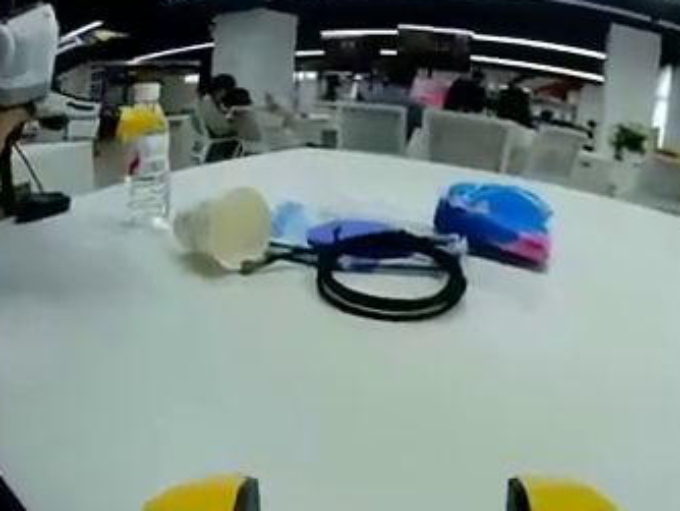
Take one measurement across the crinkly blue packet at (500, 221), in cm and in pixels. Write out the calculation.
Real span ≈ 13.1 cm
Opposite edges: (435, 205), (550, 234)
Span in the image = sqrt((550 - 435)^2 + (234 - 205)^2) = 119 px
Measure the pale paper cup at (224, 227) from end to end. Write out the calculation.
Real span ≈ 7.1 cm
Opposite edges: (212, 198), (242, 270)
Span in the image = sqrt((242 - 212)^2 + (270 - 198)^2) = 78 px
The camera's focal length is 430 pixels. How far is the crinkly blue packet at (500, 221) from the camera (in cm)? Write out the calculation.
Distance = focal length * real span / span in the image = 430 * 13.1 / 119 = 47.3 cm
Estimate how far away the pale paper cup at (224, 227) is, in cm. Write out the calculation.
Distance = focal length * real span / span in the image = 430 * 7.1 / 78 = 39.1 cm
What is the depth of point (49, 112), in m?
0.280
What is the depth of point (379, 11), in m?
4.758
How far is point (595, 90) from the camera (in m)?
4.644
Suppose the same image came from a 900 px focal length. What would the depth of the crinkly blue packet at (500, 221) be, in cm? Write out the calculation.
Distance = focal length * real span / span in the image = 900 * 13.1 / 119 = 99.1 cm
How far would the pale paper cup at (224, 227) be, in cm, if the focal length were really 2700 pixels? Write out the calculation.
Distance = focal length * real span / span in the image = 2700 * 7.1 / 78 = 245.8 cm
